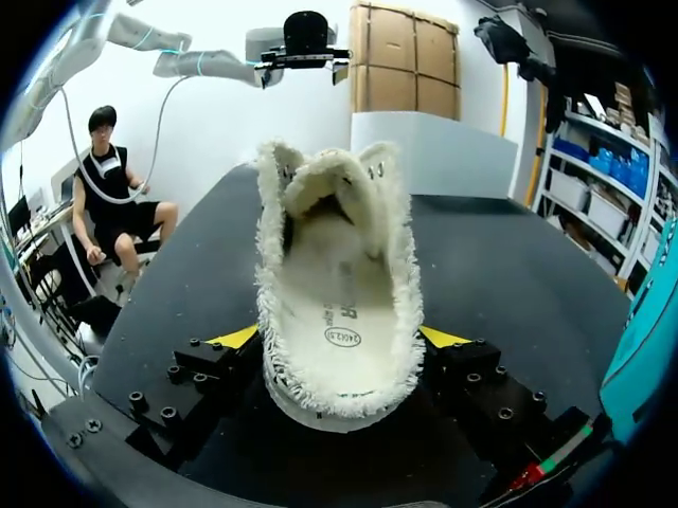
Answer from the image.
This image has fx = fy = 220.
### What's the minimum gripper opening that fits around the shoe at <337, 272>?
I'd estimate 0.070 m.

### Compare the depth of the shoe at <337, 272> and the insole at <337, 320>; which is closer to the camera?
Should be the insole.

